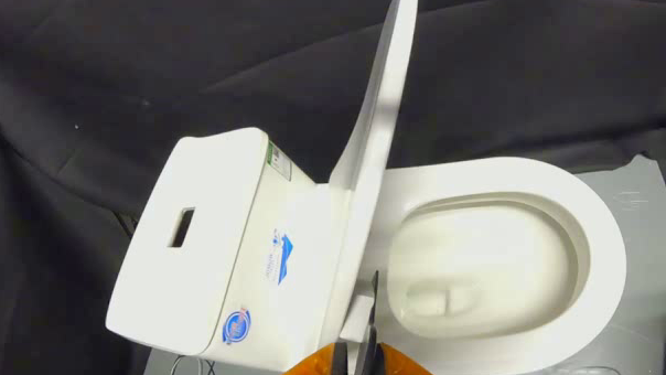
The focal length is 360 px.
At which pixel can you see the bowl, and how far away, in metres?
(486, 265), 0.612 metres

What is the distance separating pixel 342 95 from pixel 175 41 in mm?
370

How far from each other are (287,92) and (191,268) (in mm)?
470

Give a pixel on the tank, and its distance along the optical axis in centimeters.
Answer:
(205, 237), 45.1 centimeters

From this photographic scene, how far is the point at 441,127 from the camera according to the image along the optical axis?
31.53 inches

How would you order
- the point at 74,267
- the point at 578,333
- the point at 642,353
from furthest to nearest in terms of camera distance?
the point at 74,267
the point at 642,353
the point at 578,333

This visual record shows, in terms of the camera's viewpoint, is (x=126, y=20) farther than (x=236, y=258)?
Yes

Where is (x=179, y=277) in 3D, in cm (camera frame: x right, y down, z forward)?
(-19.8, 12.8, 42.0)

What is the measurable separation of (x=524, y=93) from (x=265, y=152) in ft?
1.871

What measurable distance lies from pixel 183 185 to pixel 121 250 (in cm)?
82.0

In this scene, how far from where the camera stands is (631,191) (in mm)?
794

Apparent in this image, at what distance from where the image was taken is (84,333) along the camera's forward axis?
90.1 cm

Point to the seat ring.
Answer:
(599,258)

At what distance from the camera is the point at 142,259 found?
45.6 cm

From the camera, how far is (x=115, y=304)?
0.413m

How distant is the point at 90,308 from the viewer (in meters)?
0.956

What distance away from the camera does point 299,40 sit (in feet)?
2.049

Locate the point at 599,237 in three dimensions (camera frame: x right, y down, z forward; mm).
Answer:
(366, 74, 397)

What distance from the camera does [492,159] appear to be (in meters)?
0.533

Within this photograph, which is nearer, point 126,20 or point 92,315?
point 126,20
